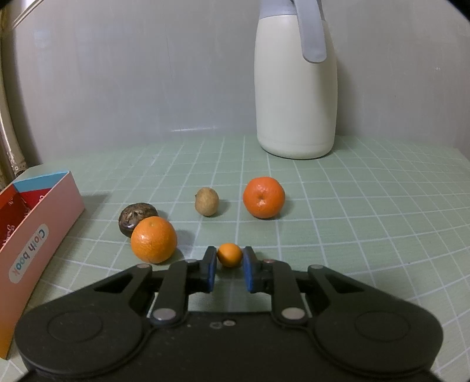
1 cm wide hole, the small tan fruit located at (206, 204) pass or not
Nope.
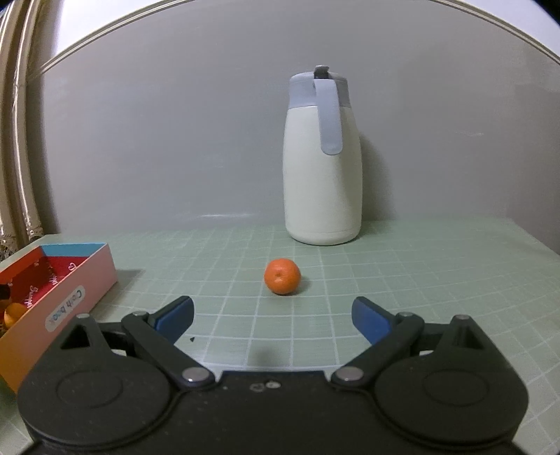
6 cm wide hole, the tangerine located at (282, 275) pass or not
Yep.
